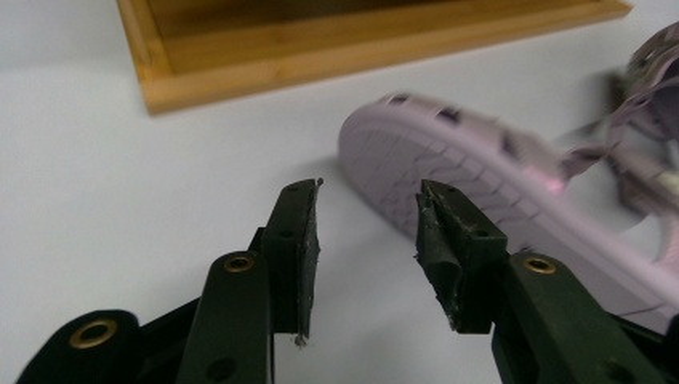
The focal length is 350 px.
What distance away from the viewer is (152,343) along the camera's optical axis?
0.208 ft

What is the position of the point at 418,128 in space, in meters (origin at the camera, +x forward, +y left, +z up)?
(0.137, -0.031, 0.025)

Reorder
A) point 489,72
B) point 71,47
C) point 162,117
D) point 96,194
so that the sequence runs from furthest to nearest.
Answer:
1. point 489,72
2. point 71,47
3. point 162,117
4. point 96,194

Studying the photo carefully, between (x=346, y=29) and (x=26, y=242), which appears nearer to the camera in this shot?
(x=26, y=242)

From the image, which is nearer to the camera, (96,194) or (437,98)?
(96,194)

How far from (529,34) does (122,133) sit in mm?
333

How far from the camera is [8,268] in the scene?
143 millimetres

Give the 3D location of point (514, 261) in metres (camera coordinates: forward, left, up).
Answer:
(0.071, -0.036, -0.014)

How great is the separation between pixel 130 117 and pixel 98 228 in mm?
73

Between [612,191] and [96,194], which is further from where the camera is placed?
[612,191]

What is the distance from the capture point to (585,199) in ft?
0.678

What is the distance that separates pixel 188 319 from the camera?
6.8 cm

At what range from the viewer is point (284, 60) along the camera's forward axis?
0.233 m

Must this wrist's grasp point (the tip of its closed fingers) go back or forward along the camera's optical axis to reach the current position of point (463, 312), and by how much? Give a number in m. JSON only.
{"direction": "back", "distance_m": 0.035}

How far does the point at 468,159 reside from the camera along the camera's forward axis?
0.417 ft

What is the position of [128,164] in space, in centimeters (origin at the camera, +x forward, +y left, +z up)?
(18.0, 11.0, 1.5)

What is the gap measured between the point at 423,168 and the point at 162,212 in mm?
123

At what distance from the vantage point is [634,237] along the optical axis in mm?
194

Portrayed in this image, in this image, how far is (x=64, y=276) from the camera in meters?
0.144

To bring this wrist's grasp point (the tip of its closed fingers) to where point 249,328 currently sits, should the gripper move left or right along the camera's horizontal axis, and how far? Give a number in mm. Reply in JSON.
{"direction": "left", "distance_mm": 24}

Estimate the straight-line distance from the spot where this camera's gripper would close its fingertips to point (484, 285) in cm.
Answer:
4.5

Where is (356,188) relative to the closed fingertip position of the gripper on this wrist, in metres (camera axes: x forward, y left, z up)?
(0.076, 0.001, 0.010)

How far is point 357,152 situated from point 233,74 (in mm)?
109

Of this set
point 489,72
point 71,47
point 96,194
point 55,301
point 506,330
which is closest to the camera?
point 506,330

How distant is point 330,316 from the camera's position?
0.487 feet

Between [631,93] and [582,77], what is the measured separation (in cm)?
5.0

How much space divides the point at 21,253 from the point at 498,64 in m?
0.323
